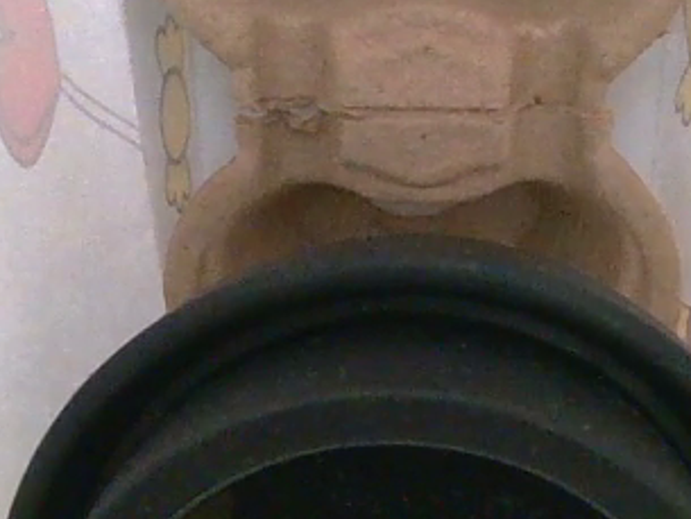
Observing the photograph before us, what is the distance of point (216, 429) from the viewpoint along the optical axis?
0.075 metres

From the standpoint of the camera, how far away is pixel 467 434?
0.073 meters

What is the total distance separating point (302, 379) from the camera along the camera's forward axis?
0.078 metres

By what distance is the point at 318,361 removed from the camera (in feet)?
0.266

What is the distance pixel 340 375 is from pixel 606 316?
1.06 inches

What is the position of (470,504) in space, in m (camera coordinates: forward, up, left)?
(0.076, -0.022, -0.011)

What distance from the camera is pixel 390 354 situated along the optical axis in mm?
80

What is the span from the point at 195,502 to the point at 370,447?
0.051 feet

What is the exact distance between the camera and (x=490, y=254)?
0.279 ft

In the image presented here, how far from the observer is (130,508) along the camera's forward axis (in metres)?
0.076

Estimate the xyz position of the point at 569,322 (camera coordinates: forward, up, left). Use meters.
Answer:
(0.084, -0.006, -0.022)

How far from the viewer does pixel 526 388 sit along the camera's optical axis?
0.253ft

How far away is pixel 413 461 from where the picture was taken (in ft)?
0.251

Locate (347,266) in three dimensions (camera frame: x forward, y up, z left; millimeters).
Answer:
(85, -1, 0)
